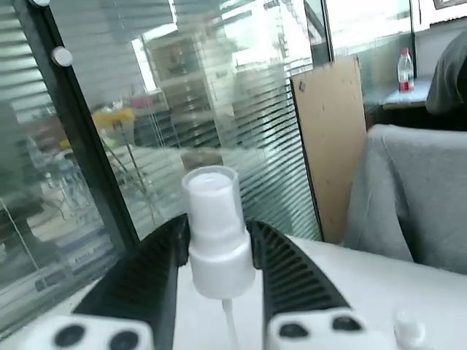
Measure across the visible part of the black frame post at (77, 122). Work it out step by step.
Real span: about 5.0 cm
Opposite edges: (63, 128), (90, 118)
Span in pixels = sqrt((90 - 63)^2 + (128 - 118)^2) = 29 px
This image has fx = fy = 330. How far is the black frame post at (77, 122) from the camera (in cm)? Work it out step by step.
Distance = focal length * real span / span in pixels = 330 * 5.0 / 29 = 56.9 cm
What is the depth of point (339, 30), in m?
1.167
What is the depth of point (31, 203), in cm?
57.2
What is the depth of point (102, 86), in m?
0.633
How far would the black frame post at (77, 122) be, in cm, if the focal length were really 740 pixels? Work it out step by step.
Distance = focal length * real span / span in pixels = 740 * 5.0 / 29 = 127.6 cm
